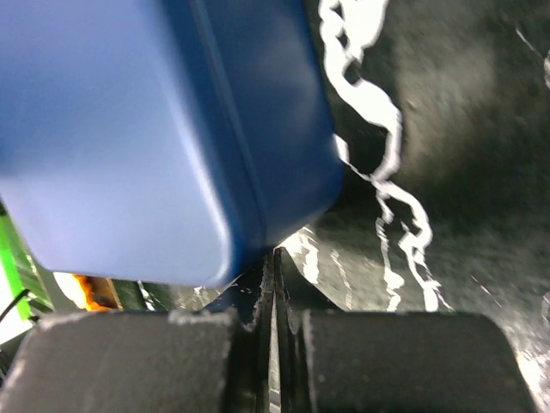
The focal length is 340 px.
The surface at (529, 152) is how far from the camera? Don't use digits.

ten centimetres

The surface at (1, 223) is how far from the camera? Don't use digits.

forty-four centimetres

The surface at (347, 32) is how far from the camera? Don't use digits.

twelve centimetres

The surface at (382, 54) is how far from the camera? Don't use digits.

eleven centimetres

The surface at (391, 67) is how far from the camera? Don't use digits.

eleven centimetres

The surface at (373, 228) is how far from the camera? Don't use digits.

fourteen centimetres

